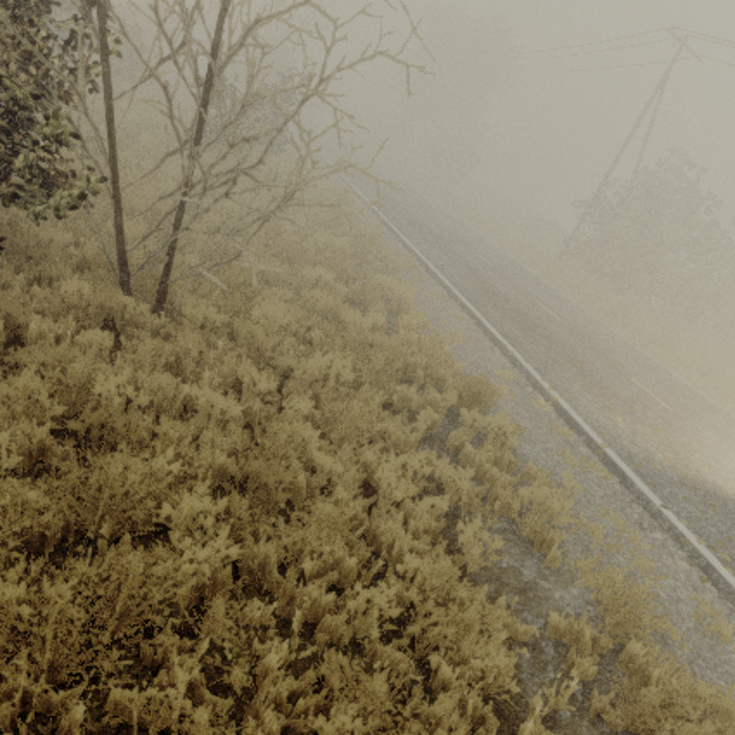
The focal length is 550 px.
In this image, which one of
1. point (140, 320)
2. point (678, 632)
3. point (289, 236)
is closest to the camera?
point (678, 632)

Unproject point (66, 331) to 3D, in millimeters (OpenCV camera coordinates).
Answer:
(-3372, -408, 6568)

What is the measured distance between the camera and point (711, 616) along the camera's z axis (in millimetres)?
6026

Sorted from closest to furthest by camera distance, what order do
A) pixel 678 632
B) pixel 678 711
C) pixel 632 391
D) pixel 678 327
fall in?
pixel 678 711 → pixel 678 632 → pixel 632 391 → pixel 678 327

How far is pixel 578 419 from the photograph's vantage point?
387 inches

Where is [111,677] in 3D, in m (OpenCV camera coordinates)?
(-1.63, 1.99, 3.65)

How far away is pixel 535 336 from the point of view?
45.1 ft

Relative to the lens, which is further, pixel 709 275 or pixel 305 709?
pixel 709 275

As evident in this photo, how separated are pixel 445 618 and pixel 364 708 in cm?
83

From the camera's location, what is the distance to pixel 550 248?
3470 centimetres

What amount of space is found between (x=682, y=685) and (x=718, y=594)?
8.96ft

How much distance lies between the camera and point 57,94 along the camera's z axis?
7098 mm

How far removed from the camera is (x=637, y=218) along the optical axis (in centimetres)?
2626

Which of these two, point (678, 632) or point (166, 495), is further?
point (678, 632)

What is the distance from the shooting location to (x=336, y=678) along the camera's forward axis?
358 cm

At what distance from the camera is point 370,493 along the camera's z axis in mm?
6323

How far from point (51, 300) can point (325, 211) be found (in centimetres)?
1220

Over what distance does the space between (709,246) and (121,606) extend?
28.6m

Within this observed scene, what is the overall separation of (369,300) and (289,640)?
7896 mm

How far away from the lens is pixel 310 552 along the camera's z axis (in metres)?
4.85

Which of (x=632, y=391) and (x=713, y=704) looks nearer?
(x=713, y=704)
